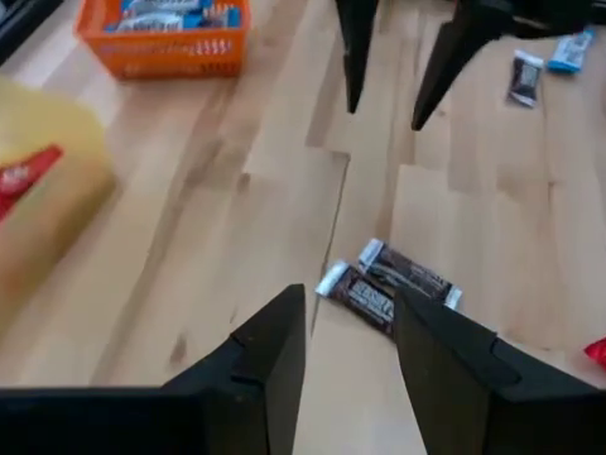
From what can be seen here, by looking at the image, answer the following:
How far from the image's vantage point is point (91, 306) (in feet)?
0.938

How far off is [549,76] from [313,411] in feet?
1.373

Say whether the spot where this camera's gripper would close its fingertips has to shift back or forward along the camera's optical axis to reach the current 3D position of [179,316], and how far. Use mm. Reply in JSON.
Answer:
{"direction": "forward", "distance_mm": 175}

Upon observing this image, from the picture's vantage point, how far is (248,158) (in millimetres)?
360

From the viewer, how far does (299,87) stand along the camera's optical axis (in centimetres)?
40.9

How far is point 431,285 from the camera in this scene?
0.954 ft

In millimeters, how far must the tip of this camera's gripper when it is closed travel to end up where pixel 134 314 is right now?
221

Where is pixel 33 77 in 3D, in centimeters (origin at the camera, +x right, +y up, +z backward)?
(-26.5, 14.7, -40.7)

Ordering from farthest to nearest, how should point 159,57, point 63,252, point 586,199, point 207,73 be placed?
point 207,73 > point 159,57 > point 586,199 > point 63,252

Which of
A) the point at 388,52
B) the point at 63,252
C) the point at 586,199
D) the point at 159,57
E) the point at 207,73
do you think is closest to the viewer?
the point at 63,252

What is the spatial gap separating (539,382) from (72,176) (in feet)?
0.995

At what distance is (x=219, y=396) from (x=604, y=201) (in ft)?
1.343

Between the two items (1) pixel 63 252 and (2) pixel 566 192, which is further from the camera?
(2) pixel 566 192

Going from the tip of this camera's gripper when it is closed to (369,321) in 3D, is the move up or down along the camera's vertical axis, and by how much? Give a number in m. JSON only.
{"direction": "down", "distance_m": 0.045}

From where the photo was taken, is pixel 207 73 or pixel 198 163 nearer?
pixel 198 163

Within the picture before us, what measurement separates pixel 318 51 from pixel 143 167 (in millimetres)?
225

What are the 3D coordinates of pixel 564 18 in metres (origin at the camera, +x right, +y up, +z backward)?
(0.146, 0.116, -0.222)

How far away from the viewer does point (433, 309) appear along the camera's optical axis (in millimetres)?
89

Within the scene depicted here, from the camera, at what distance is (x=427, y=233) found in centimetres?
32.3

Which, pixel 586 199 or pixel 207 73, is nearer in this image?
pixel 586 199

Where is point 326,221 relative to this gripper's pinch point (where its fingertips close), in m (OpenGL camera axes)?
(0.006, 0.025, -0.218)

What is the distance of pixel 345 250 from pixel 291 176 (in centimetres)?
8.3

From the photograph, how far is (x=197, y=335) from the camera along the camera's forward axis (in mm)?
277

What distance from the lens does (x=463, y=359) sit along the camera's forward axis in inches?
2.62

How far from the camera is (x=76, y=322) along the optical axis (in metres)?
0.280

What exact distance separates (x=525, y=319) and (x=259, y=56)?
1.157ft

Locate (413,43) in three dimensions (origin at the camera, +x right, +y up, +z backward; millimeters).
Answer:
(123, 205, -453)
